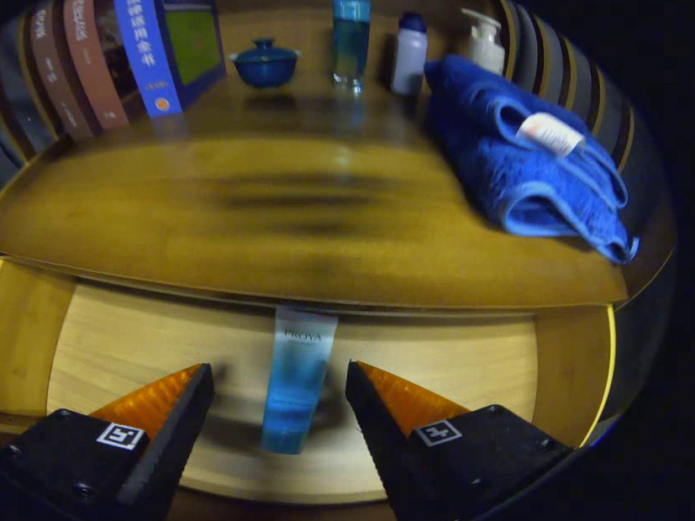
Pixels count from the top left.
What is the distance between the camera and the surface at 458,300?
10.8 cm.
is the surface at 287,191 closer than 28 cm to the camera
Yes.
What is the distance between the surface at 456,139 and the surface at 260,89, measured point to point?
20.1 cm.
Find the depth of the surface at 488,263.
12.2 cm.
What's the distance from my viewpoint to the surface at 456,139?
15.0 cm.
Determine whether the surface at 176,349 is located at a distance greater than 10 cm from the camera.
Yes.
